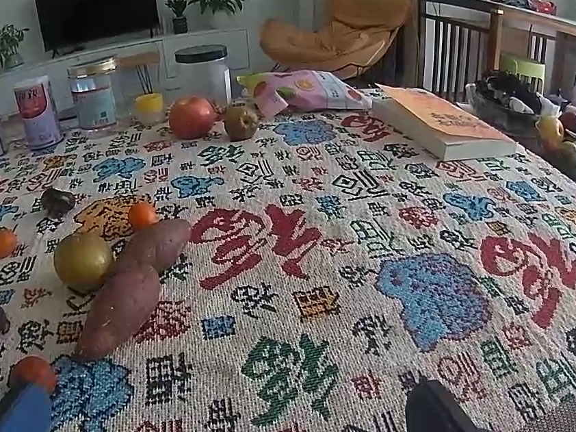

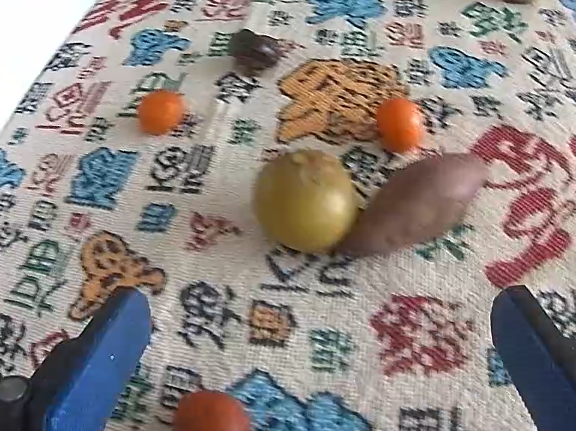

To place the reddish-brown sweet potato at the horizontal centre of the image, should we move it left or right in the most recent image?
Left.
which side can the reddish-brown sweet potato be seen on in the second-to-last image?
Left.
